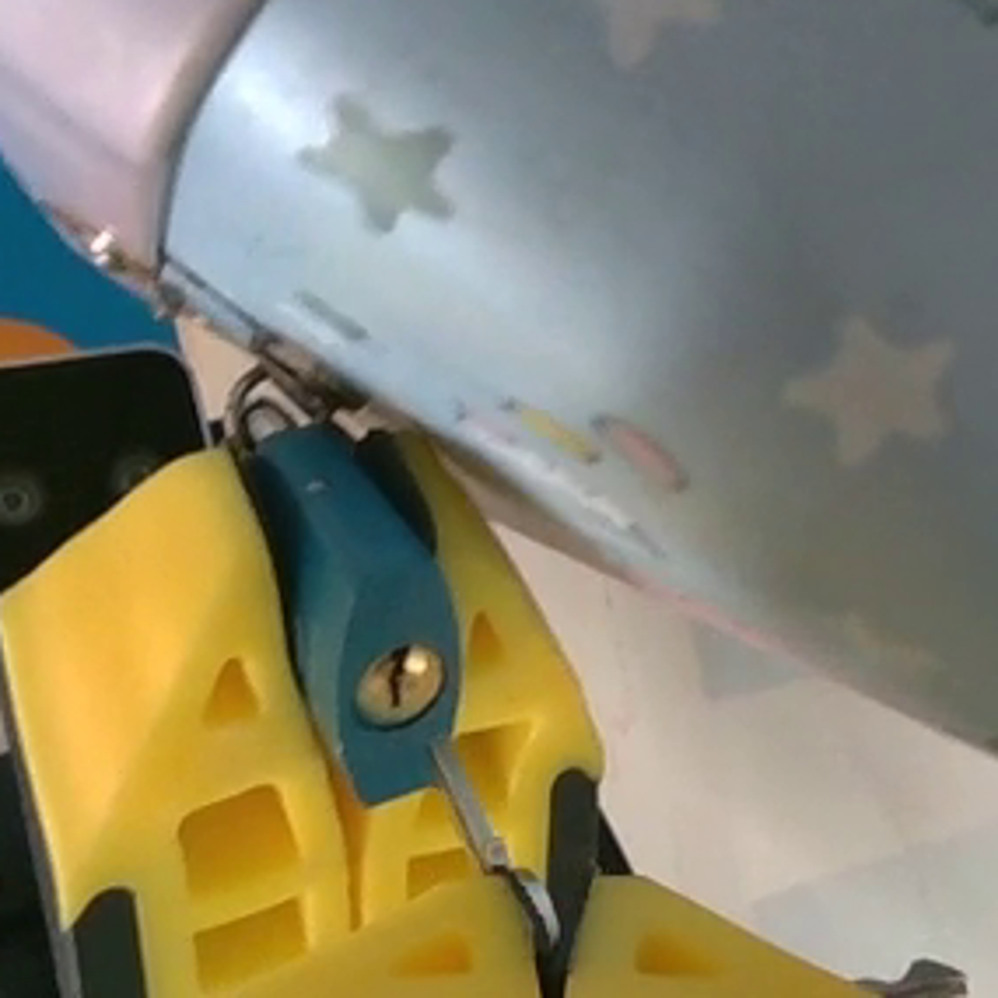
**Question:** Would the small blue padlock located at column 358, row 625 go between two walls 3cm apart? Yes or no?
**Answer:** yes

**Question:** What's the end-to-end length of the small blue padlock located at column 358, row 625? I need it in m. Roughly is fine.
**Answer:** 0.03m

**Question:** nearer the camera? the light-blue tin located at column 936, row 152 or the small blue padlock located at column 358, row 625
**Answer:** the light-blue tin

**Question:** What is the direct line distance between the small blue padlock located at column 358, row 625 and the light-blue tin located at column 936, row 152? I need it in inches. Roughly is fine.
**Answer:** 3in

